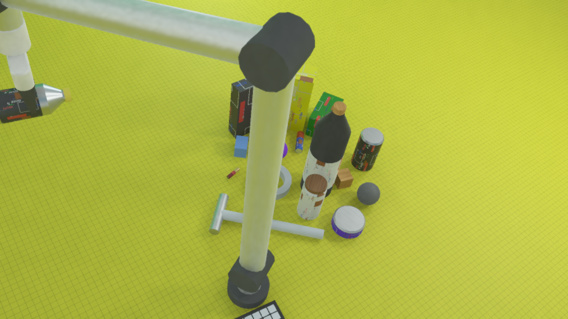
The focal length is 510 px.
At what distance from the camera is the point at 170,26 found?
69.5 cm

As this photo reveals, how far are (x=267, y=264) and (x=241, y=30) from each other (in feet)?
1.918

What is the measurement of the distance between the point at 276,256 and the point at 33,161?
0.683 m

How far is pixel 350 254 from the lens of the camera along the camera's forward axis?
129.2 cm

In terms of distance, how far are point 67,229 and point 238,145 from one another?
0.484 meters

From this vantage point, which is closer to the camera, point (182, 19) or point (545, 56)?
point (182, 19)

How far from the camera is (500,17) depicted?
2.092 m

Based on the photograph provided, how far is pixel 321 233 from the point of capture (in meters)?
1.291

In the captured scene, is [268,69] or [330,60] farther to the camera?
[330,60]

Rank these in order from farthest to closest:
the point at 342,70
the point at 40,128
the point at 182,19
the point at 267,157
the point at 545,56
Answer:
1. the point at 545,56
2. the point at 342,70
3. the point at 40,128
4. the point at 267,157
5. the point at 182,19

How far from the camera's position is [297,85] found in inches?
55.08

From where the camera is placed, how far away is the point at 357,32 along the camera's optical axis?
189.6 cm

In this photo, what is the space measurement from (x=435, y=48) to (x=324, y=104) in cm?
63.5

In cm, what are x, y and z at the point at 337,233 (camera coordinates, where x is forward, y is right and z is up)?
(131.7, 13.7, -19.1)

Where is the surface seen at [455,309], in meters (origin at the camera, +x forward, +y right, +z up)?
(1.233, 0.412, -0.360)

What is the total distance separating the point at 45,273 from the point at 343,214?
2.362 feet

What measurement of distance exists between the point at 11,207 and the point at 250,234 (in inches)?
26.23

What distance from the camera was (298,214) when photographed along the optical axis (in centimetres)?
133.9

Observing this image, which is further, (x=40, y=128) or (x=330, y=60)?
(x=330, y=60)

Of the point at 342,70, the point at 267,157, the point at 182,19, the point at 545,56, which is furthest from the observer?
the point at 545,56

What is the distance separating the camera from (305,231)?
1.290 metres

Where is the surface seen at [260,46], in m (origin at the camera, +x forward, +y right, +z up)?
(0.624, -0.029, 0.137)

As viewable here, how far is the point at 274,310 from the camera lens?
3.784ft
